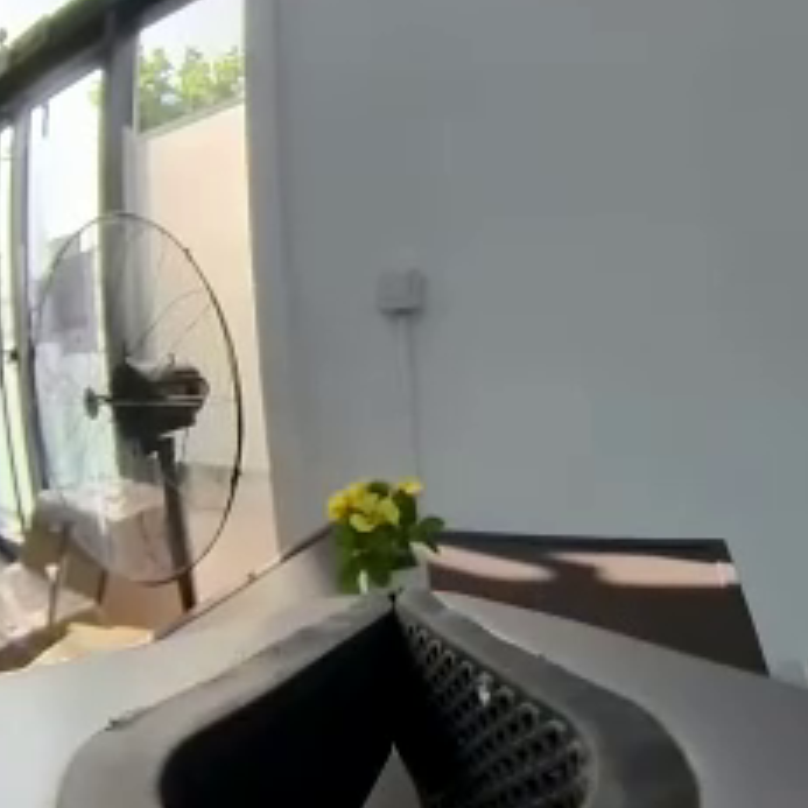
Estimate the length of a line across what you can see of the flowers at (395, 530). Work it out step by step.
Real size ≈ 11.2 cm
Opposite edges: (334, 541), (441, 523)
Size in pixels = sqrt((441 - 334)^2 + (541 - 523)^2) = 109 px
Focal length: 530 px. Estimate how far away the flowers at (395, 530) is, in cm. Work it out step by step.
Distance = focal length * real size / size in pixels = 530 * 11.2 / 109 = 54.5 cm
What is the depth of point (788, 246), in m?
0.774
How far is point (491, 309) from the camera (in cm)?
100.6
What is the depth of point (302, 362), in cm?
119.2
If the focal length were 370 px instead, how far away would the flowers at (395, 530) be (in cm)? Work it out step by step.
Distance = focal length * real size / size in pixels = 370 * 11.2 / 109 = 38.0 cm
